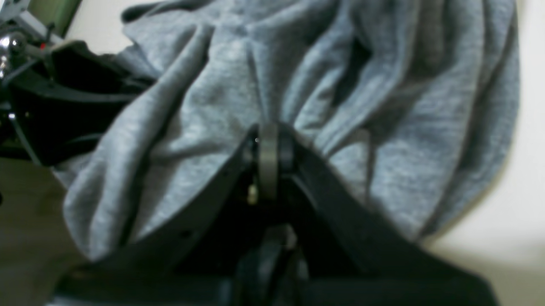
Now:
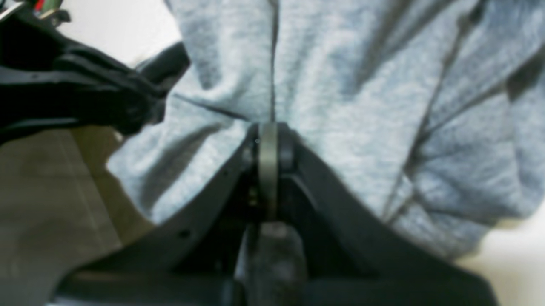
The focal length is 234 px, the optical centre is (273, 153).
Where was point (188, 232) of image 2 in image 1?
on the gripper
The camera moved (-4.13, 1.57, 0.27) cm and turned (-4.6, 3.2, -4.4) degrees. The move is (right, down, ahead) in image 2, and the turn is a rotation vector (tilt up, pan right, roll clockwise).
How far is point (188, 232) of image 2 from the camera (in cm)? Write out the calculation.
Match in image 1: it moves with the camera, so can't triangulate
Depth by eye ≈ 5.8 cm
